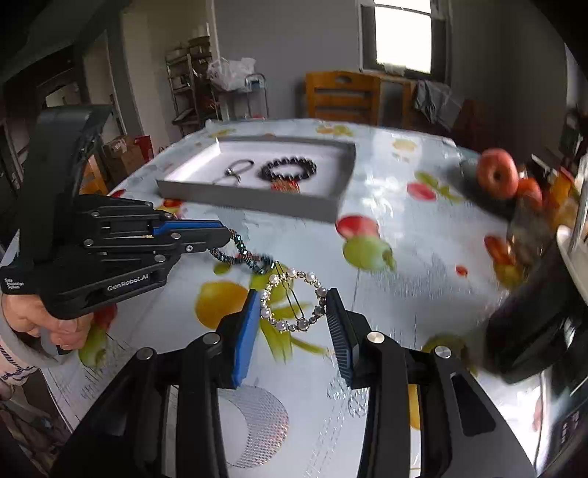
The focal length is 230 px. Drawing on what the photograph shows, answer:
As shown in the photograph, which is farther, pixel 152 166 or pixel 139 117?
pixel 139 117

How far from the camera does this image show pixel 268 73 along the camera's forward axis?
110.9 cm

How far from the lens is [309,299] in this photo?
0.631 feet

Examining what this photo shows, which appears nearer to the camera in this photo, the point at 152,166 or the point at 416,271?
the point at 416,271

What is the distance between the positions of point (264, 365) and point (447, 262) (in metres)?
0.21

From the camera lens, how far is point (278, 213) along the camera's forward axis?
27.7cm

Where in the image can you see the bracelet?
(243, 256)

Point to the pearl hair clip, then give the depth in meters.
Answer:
[292,303], 0.191 meters

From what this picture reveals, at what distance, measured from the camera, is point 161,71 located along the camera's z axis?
1.63m

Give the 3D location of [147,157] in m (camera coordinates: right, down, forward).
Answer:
(-1.479, -0.859, 1.869)

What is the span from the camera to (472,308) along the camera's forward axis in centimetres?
16.2

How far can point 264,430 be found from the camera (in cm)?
11.4

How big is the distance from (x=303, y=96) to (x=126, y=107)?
1929 millimetres

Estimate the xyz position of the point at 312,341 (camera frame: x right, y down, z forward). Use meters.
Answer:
(0.016, 0.078, 0.164)

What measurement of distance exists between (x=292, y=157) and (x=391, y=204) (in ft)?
0.61

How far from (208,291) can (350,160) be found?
0.31m

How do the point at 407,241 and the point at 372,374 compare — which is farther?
the point at 407,241

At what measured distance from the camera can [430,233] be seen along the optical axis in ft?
0.79

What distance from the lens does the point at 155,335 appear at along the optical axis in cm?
16.8
